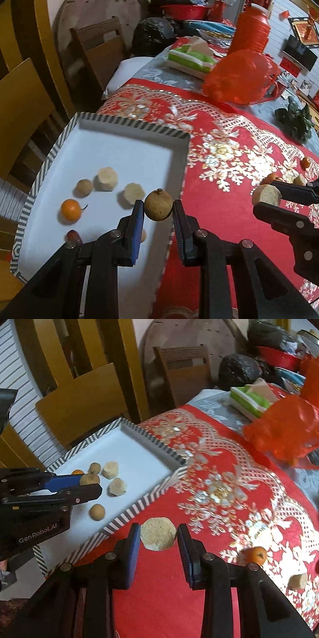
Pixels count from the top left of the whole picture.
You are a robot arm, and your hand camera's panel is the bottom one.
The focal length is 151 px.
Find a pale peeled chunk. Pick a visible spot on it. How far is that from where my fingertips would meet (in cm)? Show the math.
Where the fingertips would meet: pixel (158, 529), depth ≈ 12.9 cm
Pale peeled chunk: pixel (158, 534), depth ≈ 11.9 cm
Forward = object depth - fingertip depth = 11.9 - 12.9 = -1.0 cm
Right of the fingertips ≈ 0.0 cm
Down from the fingertips ≈ 0.1 cm
Straight-line distance = √(forward² + right² + down²) = √((-1.0)² + 0.0² + 0.1²) = 1.0 cm
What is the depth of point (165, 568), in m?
0.204
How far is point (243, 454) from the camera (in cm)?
29.4
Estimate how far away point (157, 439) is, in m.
0.291
